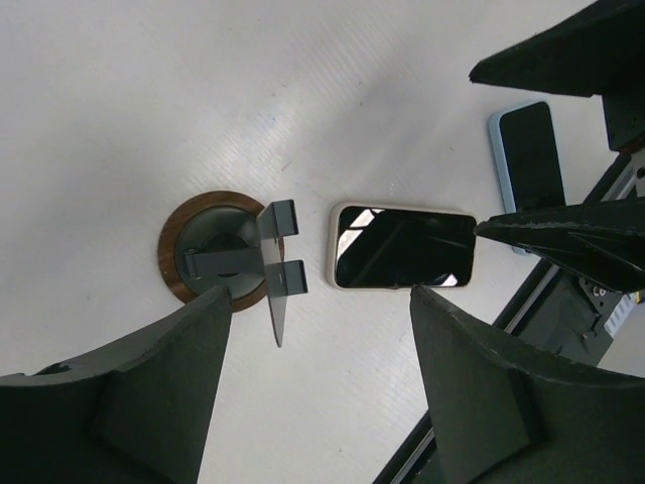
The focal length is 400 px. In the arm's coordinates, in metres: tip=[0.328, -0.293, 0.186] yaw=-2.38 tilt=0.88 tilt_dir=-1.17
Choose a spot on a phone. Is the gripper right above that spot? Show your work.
Phone: pixel (384, 247)
Going straight down, the gripper lands at: (240, 255)
Error right in the image ~ 0.124 m
Error up in the image ~ 0.002 m
Image right, in the arm's axes = (cos(yaw), sin(yaw)) = (cos(-2.38), sin(-2.38)) = (-0.724, -0.690)
Image up, in the arm's axes = (-sin(yaw), cos(yaw)) = (0.690, -0.724)
Move = error right * image right + error up * image up = 0.124 * (-0.724, -0.690) + 0.002 * (0.690, -0.724) = (-0.088, -0.087) m
New position = tip + move = (0.328, -0.293) + (-0.088, -0.087) = (0.240, -0.380) m
Length of the move = sqrt((-0.088)**2 + (-0.087)**2) = 0.124 m
Lined up (within 0.02 m)? 0.124 >= 0.02, so no
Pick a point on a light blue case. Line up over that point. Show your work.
Light blue case: pixel (494, 121)
Going straight down, the gripper lands at: (240, 255)
Error right in the image ~ 0.244 m
Error up in the image ~ 0.118 m
Image right, in the arm's axes = (cos(yaw), sin(yaw)) = (cos(-2.38), sin(-2.38)) = (-0.724, -0.690)
Image up, in the arm's axes = (-sin(yaw), cos(yaw)) = (0.690, -0.724)
Move = error right * image right + error up * image up = 0.244 * (-0.724, -0.690) + 0.118 * (0.690, -0.724) = (-0.095, -0.254) m
New position = tip + move = (0.328, -0.293) + (-0.095, -0.254) = (0.233, -0.547) m
Length of the move = sqrt((-0.095)**2 + (-0.254)**2) = 0.271 m
Lined up already (within 0.02 m)? 0.271 >= 0.02, so no
